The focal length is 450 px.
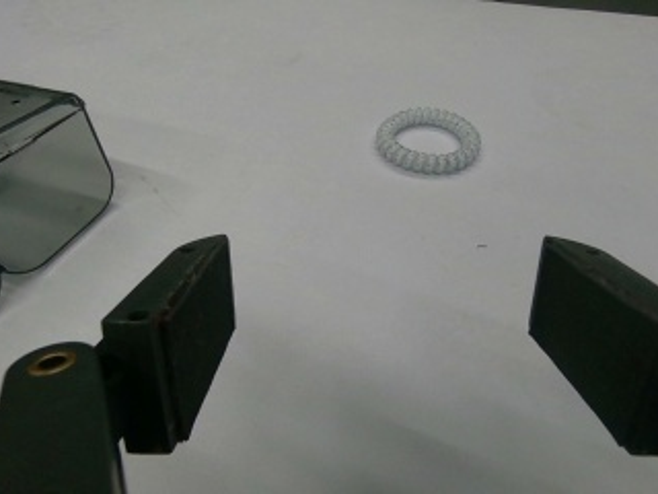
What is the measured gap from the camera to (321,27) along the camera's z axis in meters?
0.350

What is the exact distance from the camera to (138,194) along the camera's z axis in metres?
0.209

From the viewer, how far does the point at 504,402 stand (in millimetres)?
130

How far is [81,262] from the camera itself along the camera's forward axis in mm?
179

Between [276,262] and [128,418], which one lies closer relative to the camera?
[128,418]

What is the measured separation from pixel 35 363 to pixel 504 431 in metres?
0.115

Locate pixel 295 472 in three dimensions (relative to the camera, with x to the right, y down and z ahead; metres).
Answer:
(-0.009, 0.061, 0.120)

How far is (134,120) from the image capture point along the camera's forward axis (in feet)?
0.848

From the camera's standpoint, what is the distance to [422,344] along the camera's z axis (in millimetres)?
146

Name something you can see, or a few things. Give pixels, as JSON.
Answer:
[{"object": "small white coiled ring", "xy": [428, 140]}]

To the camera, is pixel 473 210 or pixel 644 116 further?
pixel 644 116

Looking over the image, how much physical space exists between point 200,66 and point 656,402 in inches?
12.34

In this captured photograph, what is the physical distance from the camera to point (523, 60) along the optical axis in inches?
11.68

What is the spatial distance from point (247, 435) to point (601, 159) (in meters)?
0.204

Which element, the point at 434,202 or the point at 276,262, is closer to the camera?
the point at 276,262

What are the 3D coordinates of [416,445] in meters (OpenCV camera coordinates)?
(0.024, 0.055, 0.123)

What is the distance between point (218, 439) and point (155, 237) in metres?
0.093

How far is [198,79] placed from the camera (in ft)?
0.963
